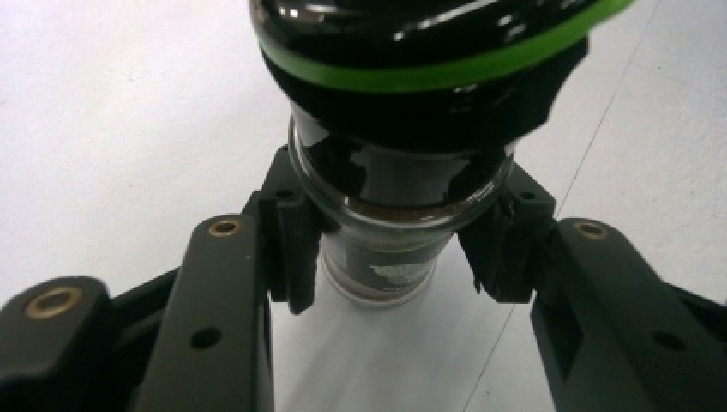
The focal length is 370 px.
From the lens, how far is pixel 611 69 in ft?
0.599

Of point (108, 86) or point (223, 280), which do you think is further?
point (108, 86)

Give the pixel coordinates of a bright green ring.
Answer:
(426, 78)

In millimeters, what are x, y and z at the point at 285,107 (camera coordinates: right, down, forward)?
(-36, -45, 170)

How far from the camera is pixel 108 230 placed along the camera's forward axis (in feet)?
0.468

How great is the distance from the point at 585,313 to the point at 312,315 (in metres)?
0.099

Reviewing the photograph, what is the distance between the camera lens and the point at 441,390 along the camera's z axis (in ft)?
0.395

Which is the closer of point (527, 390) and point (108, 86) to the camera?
point (527, 390)

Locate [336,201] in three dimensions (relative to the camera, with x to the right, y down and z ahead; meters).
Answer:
(-0.004, -0.001, 0.061)

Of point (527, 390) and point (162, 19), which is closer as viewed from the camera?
point (527, 390)

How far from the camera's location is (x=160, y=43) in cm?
18.6

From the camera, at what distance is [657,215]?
0.487 ft

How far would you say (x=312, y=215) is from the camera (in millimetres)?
69

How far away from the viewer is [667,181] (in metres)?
0.156

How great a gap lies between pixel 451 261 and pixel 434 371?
0.128 feet

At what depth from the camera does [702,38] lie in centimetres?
19.3

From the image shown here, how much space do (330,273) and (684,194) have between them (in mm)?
150

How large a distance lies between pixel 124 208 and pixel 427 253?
0.130 metres
